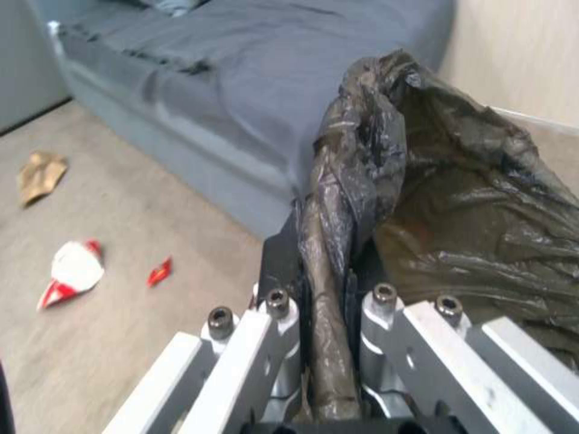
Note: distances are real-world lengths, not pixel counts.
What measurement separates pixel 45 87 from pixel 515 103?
1956 mm

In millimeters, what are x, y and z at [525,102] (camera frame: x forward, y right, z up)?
(942, 764, 290)

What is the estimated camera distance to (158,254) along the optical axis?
0.76 m

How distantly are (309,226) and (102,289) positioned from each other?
0.75 metres

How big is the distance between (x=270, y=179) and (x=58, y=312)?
1.851ft

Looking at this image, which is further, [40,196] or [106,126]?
[106,126]

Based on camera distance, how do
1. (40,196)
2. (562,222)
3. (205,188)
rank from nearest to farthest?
1. (562,222)
2. (205,188)
3. (40,196)

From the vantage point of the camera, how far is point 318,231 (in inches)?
4.92

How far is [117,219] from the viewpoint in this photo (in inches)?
33.96

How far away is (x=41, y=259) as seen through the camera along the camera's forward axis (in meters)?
0.80

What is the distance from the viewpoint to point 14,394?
0.58 meters

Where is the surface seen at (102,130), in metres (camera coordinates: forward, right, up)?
(1.197, -0.763, 0.282)

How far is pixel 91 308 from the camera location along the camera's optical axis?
2.220ft

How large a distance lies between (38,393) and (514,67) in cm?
138.6

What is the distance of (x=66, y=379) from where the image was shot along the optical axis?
0.58 meters

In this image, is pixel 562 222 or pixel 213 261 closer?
pixel 562 222

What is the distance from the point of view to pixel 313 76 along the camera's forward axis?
0.56 meters

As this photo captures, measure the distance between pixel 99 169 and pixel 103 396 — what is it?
693 millimetres

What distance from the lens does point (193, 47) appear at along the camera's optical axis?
2.319 ft

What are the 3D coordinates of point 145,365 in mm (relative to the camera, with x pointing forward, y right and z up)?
(584, -285, -214)

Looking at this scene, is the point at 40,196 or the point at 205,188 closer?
the point at 205,188

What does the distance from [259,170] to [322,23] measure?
1.247 ft

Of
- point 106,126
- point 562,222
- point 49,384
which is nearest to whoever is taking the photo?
point 562,222
